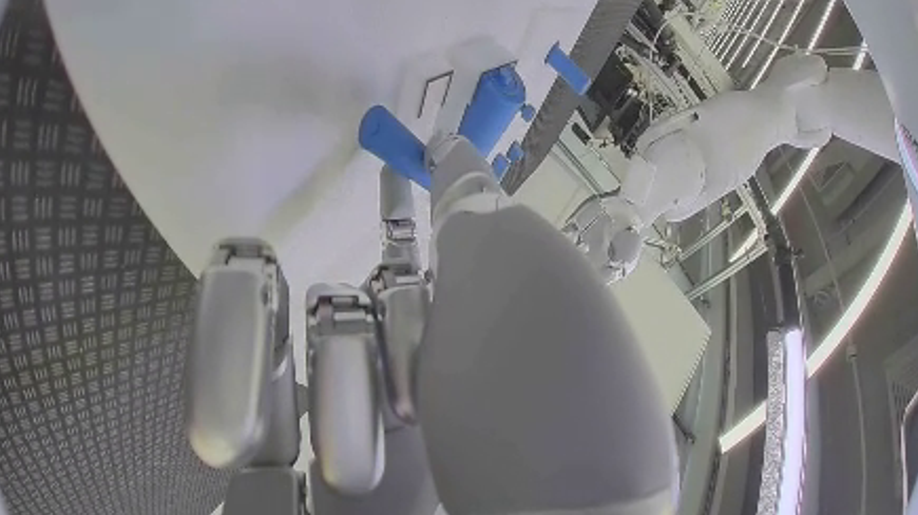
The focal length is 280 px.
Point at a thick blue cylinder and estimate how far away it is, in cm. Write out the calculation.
Pixel: (496, 96)
Edges: (473, 95), (512, 121)
Span in pixels = sqrt((512 - 473)^2 + (121 - 95)^2) = 47 px
Actual span: about 2.5 cm
Distance = focal length * actual span / span in pixels = 280 * 2.5 / 47 = 14.9 cm
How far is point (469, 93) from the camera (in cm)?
14.9
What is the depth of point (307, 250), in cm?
14.9
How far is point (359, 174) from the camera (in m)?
0.15
